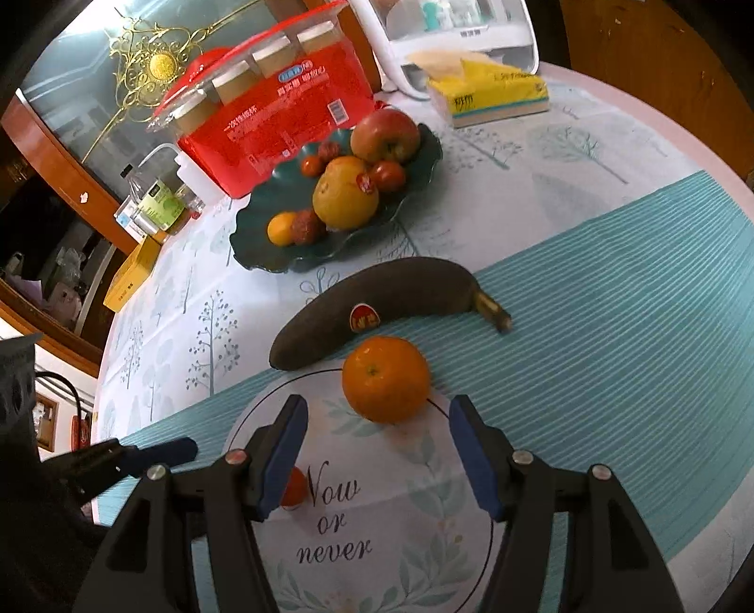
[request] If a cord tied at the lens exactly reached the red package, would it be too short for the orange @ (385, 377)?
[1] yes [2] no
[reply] 2
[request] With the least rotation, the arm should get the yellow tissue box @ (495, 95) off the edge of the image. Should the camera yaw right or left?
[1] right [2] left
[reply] 2
